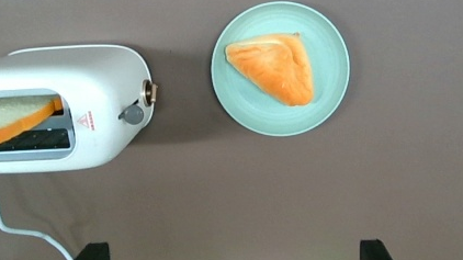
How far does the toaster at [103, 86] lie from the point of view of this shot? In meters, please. 0.49 m
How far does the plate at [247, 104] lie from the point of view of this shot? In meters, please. 0.64 m
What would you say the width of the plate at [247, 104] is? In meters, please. 0.20 m
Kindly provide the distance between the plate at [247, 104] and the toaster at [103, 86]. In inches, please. 9 in
